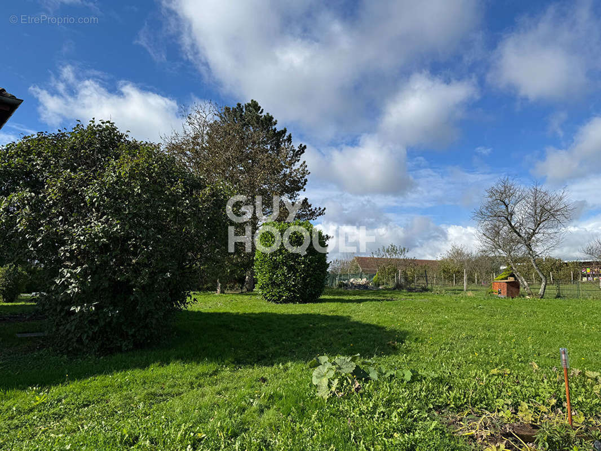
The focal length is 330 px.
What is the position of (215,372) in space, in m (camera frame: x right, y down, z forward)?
(-1.26, 2.18, 4.95)

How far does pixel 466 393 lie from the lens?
3562 millimetres

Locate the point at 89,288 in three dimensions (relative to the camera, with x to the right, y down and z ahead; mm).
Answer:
(-3351, 998, 5285)

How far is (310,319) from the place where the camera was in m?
8.95

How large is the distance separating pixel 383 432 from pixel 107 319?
4.66 m

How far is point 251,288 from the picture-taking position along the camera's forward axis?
70.9 feet

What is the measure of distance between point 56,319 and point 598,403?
7590 mm

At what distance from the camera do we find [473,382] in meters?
3.84

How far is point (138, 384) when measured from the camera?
432cm

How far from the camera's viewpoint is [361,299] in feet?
48.4

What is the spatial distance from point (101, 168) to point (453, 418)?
22.3ft

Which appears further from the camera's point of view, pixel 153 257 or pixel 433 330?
pixel 433 330

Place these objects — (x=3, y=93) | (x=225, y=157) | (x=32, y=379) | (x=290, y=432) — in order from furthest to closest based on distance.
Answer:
1. (x=225, y=157)
2. (x=3, y=93)
3. (x=32, y=379)
4. (x=290, y=432)

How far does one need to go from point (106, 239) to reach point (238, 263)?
14.3 m

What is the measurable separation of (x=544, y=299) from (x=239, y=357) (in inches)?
642

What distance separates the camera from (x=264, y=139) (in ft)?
84.3

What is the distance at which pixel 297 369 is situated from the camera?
4.86m

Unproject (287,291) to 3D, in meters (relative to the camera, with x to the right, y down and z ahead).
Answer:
(-0.52, 2.68, 13.60)

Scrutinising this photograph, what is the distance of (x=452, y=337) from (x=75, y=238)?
283 inches

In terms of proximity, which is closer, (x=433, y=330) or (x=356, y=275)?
(x=433, y=330)

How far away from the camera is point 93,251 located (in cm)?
531

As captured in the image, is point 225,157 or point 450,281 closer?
point 225,157

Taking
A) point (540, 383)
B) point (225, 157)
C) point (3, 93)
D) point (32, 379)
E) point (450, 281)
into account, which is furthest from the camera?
point (450, 281)
